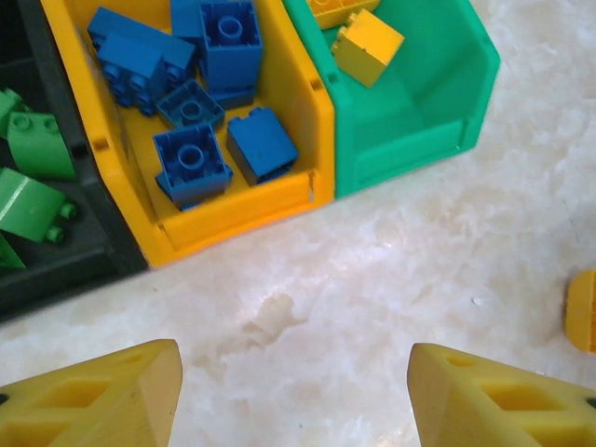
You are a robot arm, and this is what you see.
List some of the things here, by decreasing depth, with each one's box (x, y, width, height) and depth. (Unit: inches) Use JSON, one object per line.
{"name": "green plastic bin", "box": [283, 0, 217, 197], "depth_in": 11.2}
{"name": "yellow toy block", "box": [565, 270, 31, 84], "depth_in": 10.8}
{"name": "yellow toy block", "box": [332, 9, 72, 79], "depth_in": 10.4}
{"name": "blue toy block", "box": [210, 88, 46, 22], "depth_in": 9.9}
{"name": "blue toy block", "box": [157, 79, 67, 50], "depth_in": 9.4}
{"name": "blue toy block", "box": [226, 107, 72, 78], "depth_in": 9.2}
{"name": "blue toy block", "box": [88, 7, 108, 81], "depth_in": 9.2}
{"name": "blue toy block", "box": [199, 1, 64, 90], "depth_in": 8.3}
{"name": "blue toy block", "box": [98, 33, 69, 83], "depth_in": 8.3}
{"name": "green toy block", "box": [7, 113, 68, 68], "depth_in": 8.2}
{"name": "green toy block", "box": [0, 168, 77, 75], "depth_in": 8.1}
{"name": "orange plastic bin", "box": [41, 0, 293, 266], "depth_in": 7.9}
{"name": "blue toy block", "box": [154, 125, 79, 84], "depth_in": 7.8}
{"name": "black plastic bin", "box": [0, 0, 147, 320], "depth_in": 7.6}

